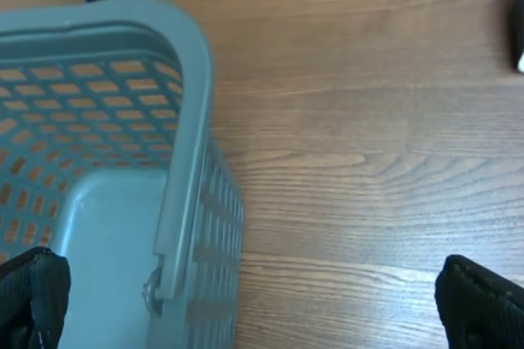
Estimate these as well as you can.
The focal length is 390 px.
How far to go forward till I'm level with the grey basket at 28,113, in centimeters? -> 27.0 cm
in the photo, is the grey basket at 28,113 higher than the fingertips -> yes
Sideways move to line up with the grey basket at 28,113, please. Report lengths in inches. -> 8.2 in to the left
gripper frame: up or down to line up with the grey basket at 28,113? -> down
